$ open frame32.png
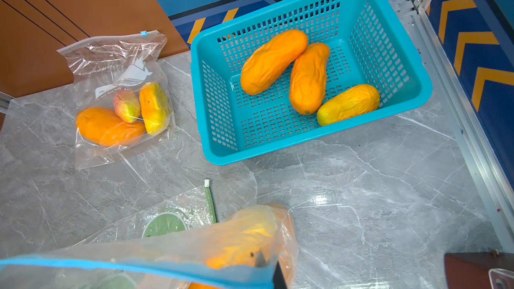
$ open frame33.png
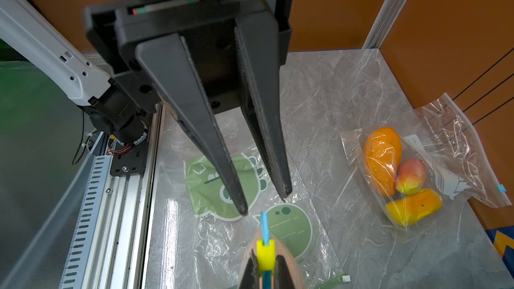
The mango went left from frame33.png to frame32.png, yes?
yes
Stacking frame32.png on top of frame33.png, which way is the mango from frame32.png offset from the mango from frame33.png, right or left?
left
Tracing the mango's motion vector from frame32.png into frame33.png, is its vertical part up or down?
down
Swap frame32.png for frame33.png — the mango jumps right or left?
right
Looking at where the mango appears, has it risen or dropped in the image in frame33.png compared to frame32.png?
dropped
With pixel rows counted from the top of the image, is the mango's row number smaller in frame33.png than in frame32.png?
no
